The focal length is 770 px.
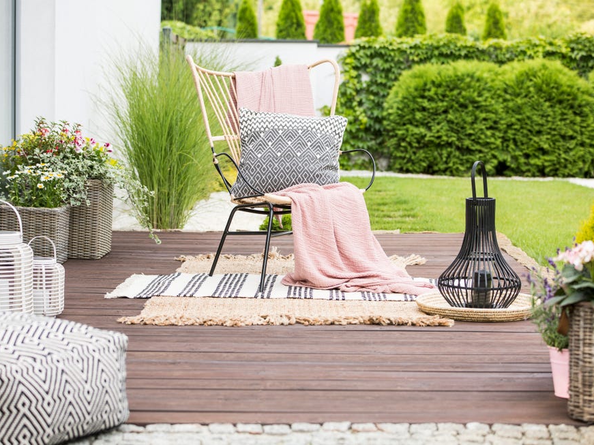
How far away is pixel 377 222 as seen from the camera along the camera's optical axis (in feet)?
20.7

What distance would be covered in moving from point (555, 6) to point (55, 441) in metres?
21.2

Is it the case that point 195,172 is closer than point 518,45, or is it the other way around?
point 195,172

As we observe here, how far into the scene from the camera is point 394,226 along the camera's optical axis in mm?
6128

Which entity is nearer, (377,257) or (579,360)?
(579,360)

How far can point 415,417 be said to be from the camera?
1933 millimetres

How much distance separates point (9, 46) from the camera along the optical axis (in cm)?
444

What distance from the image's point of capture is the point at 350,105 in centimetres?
1040

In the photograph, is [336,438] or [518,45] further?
[518,45]

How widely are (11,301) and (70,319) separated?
0.76 ft

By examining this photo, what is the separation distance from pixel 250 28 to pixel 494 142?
441cm

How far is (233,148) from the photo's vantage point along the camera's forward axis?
4517mm

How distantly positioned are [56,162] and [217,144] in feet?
8.06

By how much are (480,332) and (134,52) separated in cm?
419

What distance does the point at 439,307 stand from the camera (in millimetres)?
2940

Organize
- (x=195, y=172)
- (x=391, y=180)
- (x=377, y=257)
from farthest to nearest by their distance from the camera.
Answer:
(x=391, y=180) > (x=195, y=172) > (x=377, y=257)

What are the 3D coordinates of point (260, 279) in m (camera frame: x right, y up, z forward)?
(-0.18, -0.27, 3.71)

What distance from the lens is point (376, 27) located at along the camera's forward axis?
1231 centimetres

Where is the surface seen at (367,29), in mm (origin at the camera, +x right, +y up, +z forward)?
(1117, 3070, 12296)

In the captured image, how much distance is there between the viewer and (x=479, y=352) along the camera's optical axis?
8.21ft

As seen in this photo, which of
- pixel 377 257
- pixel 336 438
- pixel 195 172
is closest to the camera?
pixel 336 438

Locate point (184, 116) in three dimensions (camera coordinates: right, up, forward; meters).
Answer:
(-0.73, 0.69, 5.01)

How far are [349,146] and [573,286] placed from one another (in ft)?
27.6
